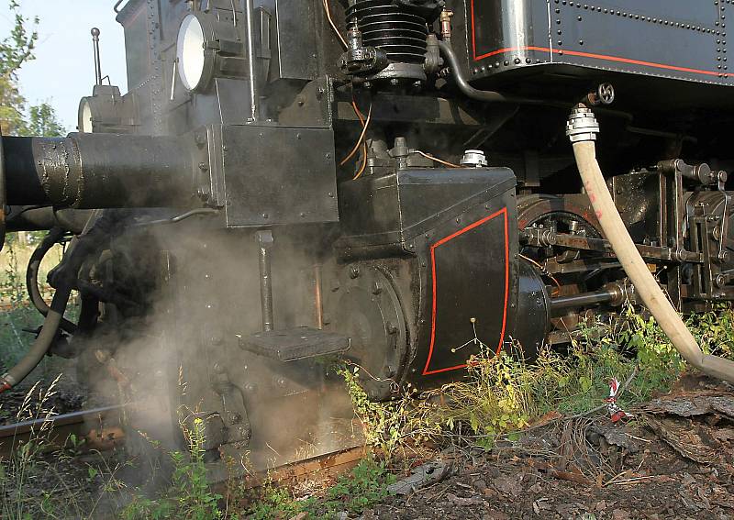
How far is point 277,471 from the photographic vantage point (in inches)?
119

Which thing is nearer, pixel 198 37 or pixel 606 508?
pixel 606 508

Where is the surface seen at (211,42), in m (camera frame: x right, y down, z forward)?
(-0.67, -0.93, 2.88)

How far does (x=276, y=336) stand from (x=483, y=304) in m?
0.97

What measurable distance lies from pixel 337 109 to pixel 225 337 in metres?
1.19

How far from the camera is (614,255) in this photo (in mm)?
3973

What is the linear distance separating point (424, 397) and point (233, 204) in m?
1.38

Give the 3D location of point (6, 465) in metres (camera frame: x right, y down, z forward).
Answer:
(-1.80, 1.03, 3.36)

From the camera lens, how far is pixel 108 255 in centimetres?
442

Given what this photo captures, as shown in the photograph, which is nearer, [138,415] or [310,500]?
[310,500]

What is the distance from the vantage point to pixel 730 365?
286cm

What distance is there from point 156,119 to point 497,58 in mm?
2319

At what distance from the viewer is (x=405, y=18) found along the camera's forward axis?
9.84ft

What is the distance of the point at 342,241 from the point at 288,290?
1.32ft

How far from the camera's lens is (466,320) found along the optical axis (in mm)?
3039

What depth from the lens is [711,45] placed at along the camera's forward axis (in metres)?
3.64

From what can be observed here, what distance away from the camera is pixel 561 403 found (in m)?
3.23

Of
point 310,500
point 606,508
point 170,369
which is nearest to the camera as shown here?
point 606,508

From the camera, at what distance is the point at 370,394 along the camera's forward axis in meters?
3.08

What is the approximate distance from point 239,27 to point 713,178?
313 centimetres

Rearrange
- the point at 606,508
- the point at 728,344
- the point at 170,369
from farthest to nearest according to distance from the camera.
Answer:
the point at 728,344, the point at 170,369, the point at 606,508

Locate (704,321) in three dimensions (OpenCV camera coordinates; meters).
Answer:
(2.23, 0.41, 4.44)

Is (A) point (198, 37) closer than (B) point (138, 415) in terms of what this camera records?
Yes
